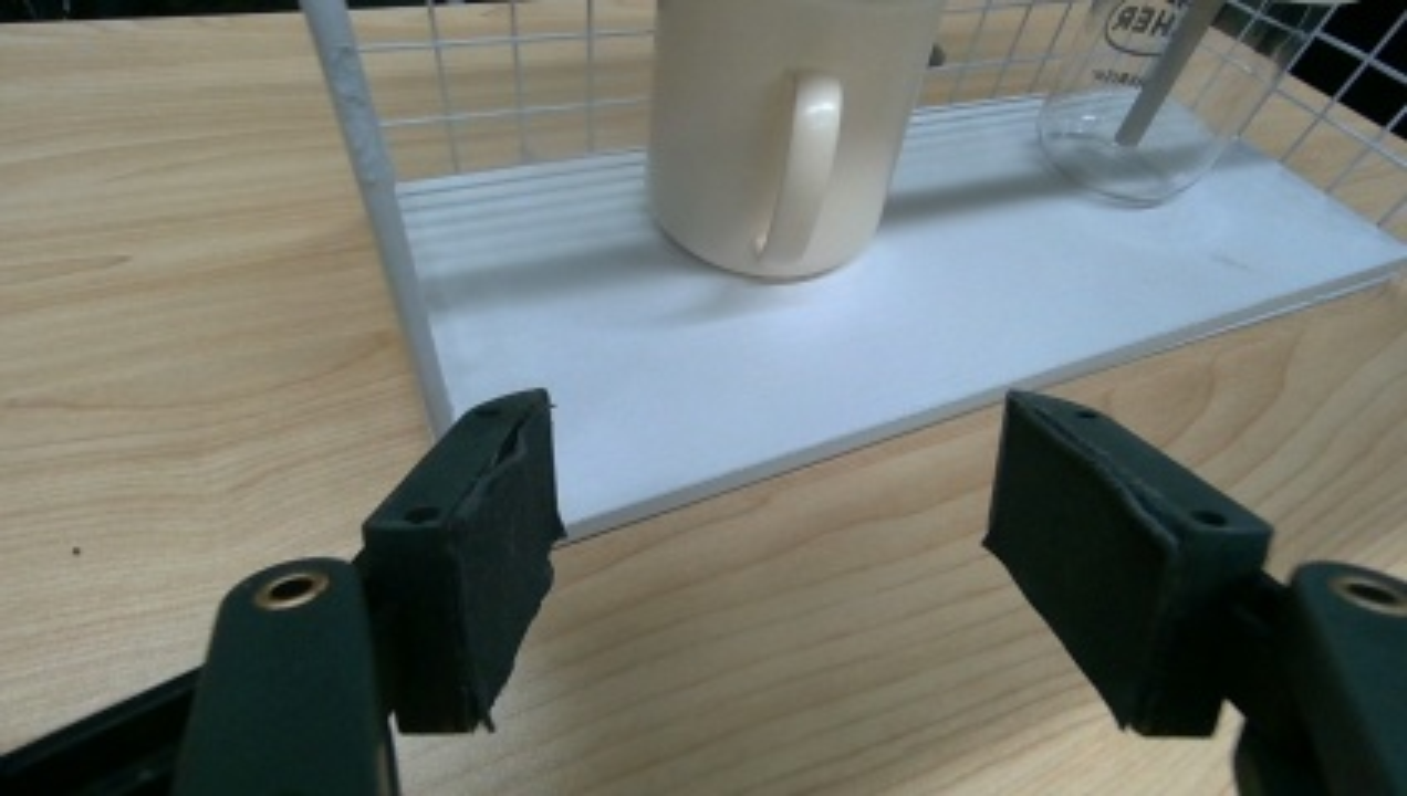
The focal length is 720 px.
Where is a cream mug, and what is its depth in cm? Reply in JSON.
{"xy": [788, 74], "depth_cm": 18.4}
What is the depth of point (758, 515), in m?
0.205
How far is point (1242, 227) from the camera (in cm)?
30.1
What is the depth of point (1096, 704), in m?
0.181
